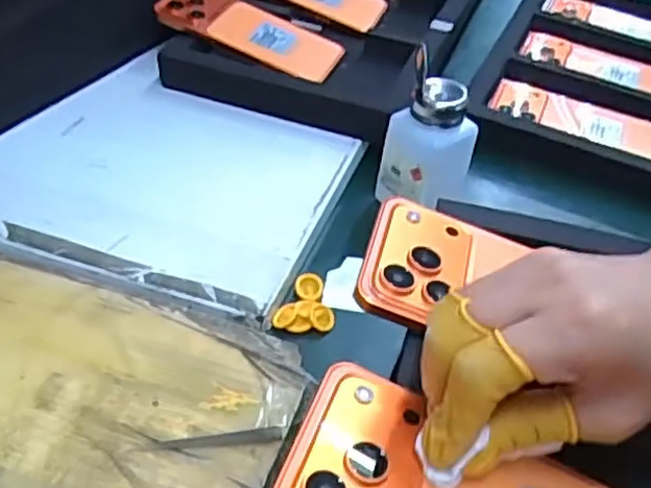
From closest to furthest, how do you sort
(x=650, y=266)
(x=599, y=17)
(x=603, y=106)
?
(x=650, y=266) → (x=603, y=106) → (x=599, y=17)

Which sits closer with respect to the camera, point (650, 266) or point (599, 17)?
point (650, 266)

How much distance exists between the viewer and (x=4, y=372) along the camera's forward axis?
0.43 meters

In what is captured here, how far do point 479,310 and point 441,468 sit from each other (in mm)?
61

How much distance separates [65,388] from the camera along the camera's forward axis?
42.6 centimetres

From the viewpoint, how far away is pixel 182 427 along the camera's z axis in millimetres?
412

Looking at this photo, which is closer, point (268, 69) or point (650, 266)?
point (650, 266)

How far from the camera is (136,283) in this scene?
49.2cm

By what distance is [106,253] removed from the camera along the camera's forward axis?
510mm

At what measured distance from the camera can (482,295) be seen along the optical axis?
0.26m

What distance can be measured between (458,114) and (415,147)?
40 mm

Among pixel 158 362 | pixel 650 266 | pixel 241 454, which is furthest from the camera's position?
pixel 158 362

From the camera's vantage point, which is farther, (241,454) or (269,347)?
(269,347)

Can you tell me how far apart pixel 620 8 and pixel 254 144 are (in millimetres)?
544

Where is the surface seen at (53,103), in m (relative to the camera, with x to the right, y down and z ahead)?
(-0.238, -0.120, 0.639)

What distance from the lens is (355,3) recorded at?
79.5 centimetres

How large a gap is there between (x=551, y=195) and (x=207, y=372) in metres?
0.37

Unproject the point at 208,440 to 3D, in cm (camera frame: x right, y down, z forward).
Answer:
(-6.8, 11.5, 40.3)

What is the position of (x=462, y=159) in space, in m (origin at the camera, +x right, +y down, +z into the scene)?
(0.110, -0.066, 0.580)

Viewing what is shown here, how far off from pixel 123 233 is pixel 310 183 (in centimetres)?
15.8

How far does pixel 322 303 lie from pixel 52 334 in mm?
185

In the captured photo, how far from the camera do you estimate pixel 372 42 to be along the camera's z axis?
2.451 ft

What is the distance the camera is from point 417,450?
0.26 metres
